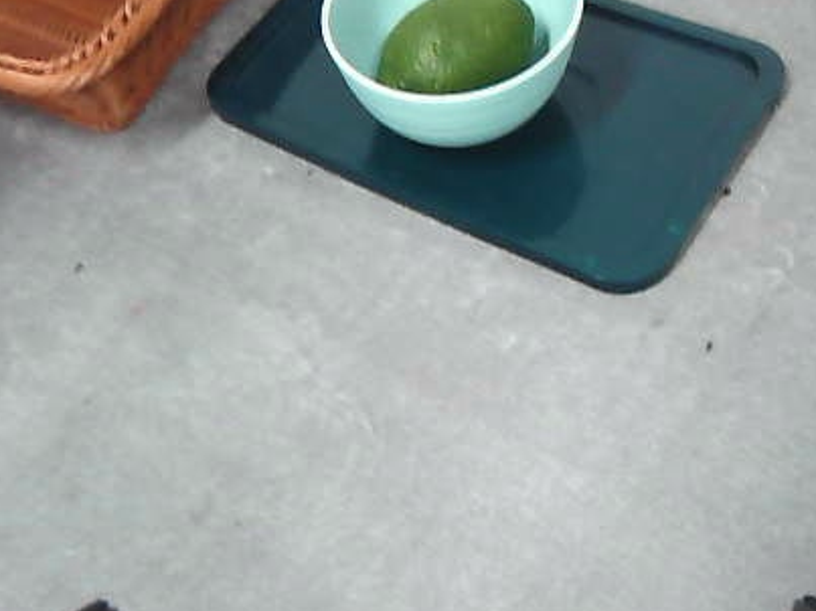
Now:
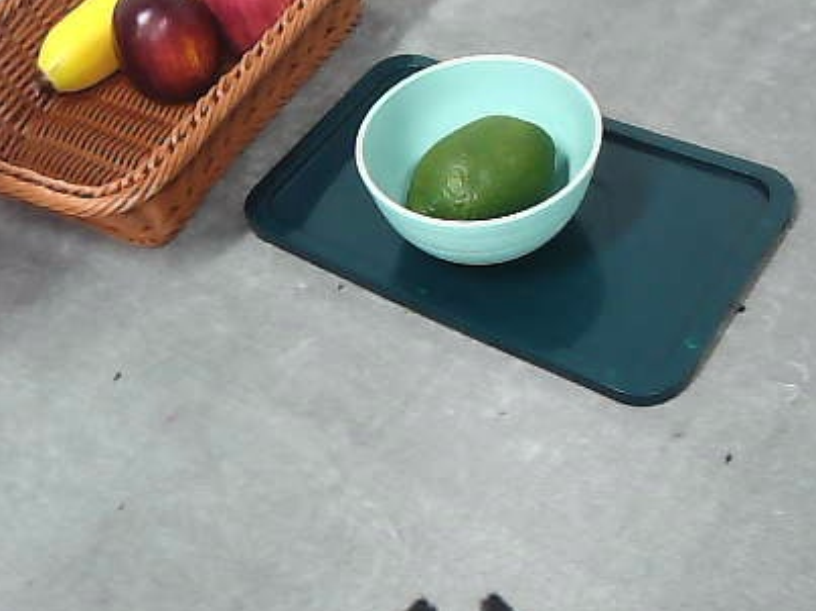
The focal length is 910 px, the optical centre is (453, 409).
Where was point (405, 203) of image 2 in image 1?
[375, 77]
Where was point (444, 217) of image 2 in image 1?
[416, 91]
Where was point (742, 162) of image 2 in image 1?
[730, 38]
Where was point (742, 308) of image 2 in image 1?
[727, 191]
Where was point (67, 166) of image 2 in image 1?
[17, 43]
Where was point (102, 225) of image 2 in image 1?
[56, 107]
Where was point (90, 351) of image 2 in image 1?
[48, 241]
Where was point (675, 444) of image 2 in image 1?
[655, 332]
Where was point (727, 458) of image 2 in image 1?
[708, 346]
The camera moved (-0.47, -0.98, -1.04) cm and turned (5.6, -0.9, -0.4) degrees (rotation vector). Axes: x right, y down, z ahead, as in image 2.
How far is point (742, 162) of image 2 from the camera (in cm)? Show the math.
In image 1: (730, 38)
Lens distortion: small
Without the rotation = (730, 38) rotated by (-5.6, 0.9, 0.4) degrees = (738, 138)
Shift in y = 138 - 162 = -24 px
Pixels from centre = 138 - 409 = -271 px
Depth = (focal length · move down - pixels from centre · move ahead) / shift = (910 · (-0.98) - (-271) · (-1.04)) / (-24) = (-891.8 - 281.84) / (-24) = -1173.64 / (-24) = 48.9 cm
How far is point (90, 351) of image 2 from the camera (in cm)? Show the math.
In image 1: (48, 241)
Lens distortion: small
Without the rotation = (48, 241) rotated by (-5.6, 0.9, 0.4) degrees = (71, 330)
Shift in y = 330 - 351 = -21 px
Pixels from centre = 330 - 409 = -79 px
Depth = (focal length · move down - pixels from centre · move ahead) / shift = (910 · (-0.98) - (-79) · (-1.04)) / (-21) = (-891.8 - 82.16) / (-21) = -973.96 / (-21) = 46.4 cm
